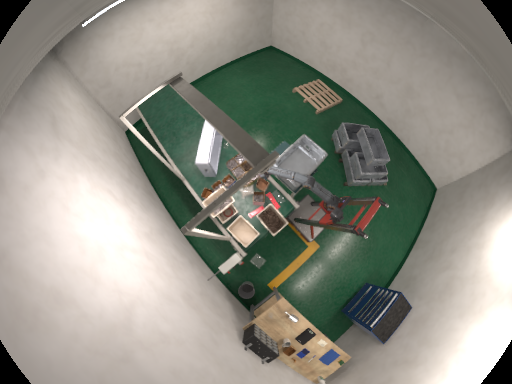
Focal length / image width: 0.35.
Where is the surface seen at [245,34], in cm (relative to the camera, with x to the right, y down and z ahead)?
(-27.6, -414.5, 339.1)

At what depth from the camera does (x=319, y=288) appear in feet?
8.29

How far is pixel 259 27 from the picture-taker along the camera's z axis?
3.39 meters

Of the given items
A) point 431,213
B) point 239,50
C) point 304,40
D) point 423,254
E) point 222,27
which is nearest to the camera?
point 423,254

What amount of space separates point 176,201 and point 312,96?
3639 mm

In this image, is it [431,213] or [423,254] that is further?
[431,213]

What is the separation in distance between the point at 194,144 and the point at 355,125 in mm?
2880

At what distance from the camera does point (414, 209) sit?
2.87 metres

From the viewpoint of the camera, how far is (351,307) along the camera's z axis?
2.24 m

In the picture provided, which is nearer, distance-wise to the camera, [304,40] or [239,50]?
[304,40]

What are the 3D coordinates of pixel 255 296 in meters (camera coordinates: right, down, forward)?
(-0.008, 1.671, 2.513)

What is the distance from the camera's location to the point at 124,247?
1.07 metres

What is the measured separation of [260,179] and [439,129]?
3926 millimetres

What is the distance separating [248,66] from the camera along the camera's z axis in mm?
4022

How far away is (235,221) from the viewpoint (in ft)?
6.43

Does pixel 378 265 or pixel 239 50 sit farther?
pixel 239 50

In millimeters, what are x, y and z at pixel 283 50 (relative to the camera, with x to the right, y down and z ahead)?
(820, -4220, 4098)

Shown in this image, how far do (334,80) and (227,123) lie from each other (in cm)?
437.1

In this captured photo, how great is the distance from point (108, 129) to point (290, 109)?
367.3cm

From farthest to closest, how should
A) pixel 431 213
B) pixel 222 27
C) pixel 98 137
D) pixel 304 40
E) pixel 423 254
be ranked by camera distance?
1. pixel 304 40
2. pixel 222 27
3. pixel 431 213
4. pixel 423 254
5. pixel 98 137

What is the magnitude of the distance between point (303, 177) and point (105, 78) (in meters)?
3.89

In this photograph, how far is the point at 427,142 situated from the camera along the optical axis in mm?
2564

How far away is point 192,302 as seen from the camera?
1.35m
